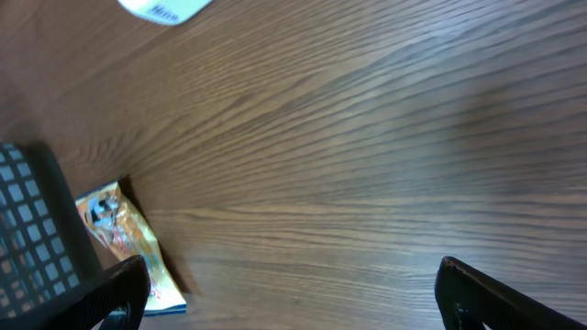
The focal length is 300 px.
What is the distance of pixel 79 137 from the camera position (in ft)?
1.586

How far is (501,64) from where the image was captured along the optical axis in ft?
0.643

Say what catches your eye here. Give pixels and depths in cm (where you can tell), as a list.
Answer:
- packet (128, 243): 43.4 cm
- scanner (165, 9)

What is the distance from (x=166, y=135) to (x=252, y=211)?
151 mm

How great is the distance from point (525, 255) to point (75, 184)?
64.7cm

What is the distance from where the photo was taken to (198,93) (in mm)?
332

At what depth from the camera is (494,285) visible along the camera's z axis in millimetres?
72

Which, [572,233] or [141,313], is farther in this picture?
[572,233]

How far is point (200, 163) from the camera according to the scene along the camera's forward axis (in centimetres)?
36.1

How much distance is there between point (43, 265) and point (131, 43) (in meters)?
0.408

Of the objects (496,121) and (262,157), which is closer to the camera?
(496,121)

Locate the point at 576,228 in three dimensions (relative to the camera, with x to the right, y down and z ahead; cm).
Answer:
(19.4, 4.4, 20.1)

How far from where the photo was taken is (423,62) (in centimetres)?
21.8

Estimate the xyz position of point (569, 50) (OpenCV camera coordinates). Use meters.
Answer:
(0.168, -0.068, 0.179)

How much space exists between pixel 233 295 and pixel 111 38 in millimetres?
373

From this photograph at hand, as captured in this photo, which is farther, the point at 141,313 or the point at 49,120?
the point at 49,120

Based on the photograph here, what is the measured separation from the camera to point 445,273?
8.9 cm

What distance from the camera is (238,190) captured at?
34.3 cm
